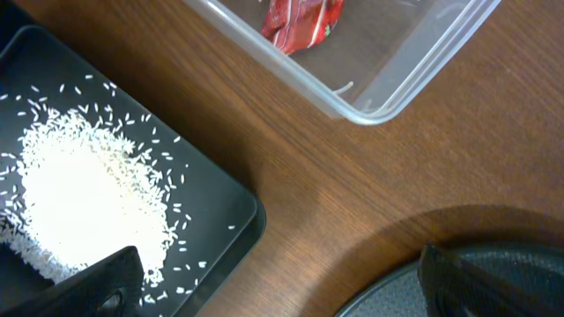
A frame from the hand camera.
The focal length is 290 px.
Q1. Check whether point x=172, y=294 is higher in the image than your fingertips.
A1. No

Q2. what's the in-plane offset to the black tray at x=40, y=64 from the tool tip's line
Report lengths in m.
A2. Left by 0.202 m, up by 0.039 m

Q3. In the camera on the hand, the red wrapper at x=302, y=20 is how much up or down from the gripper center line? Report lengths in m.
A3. Up by 0.072 m

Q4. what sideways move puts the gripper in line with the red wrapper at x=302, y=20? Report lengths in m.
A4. Right by 0.015 m

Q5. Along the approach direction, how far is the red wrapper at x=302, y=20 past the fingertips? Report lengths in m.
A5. 0.169 m

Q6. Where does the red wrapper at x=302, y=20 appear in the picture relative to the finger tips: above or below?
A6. Above

